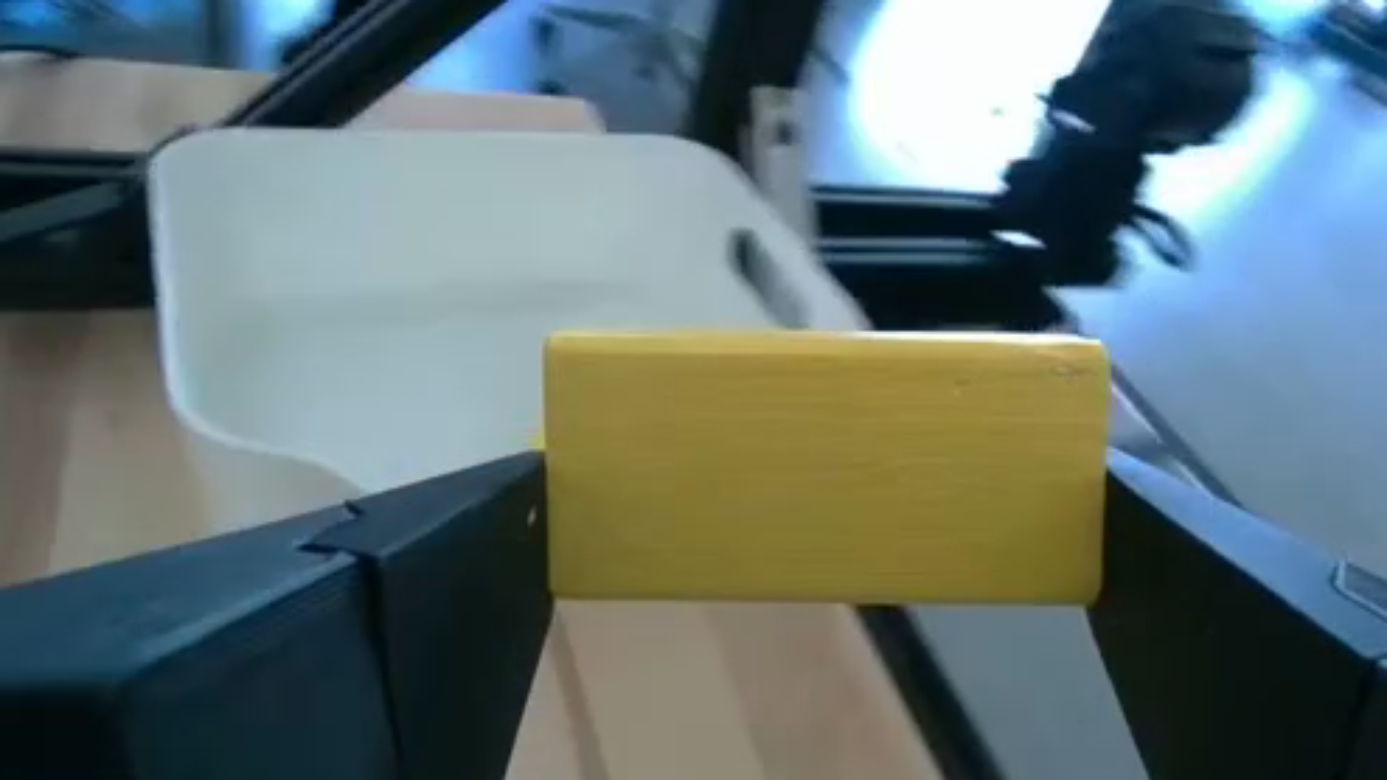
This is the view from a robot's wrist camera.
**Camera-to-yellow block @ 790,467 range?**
about 9.3 cm

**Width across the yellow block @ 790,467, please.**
about 2.8 cm

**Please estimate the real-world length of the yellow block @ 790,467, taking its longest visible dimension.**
about 5.7 cm

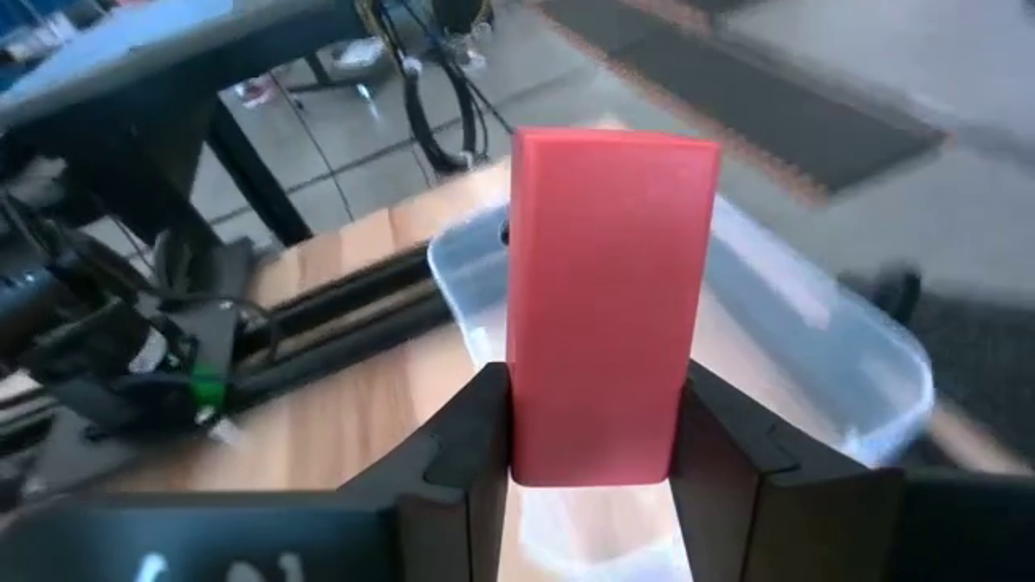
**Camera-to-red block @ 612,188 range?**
about 7.8 cm

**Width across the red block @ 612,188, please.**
about 3.0 cm

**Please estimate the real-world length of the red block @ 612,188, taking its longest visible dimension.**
about 5.9 cm

